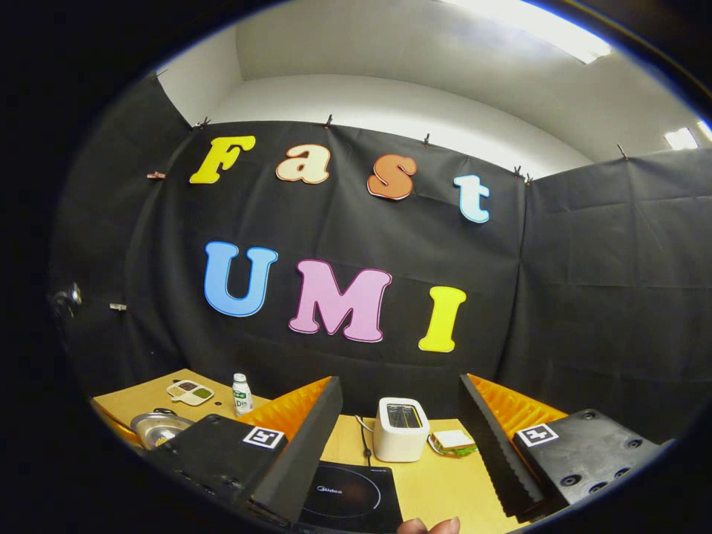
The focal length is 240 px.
Q1. In this picture, how far from the camera is point column 420, row 323? Use a full sentence.
A1. The distance from the camera to point column 420, row 323 is 91.9 cm.

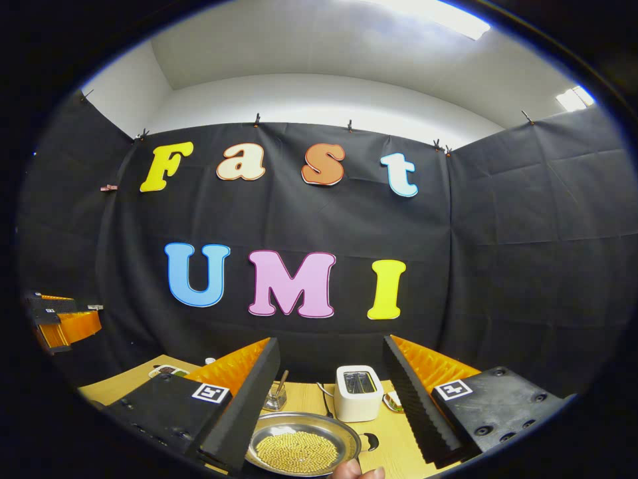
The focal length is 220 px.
Q2. In this picture, how far from the camera is the white toaster at column 358, row 392? Use a full sentence.
A2. The distance from the camera to the white toaster at column 358, row 392 is 44.9 cm.

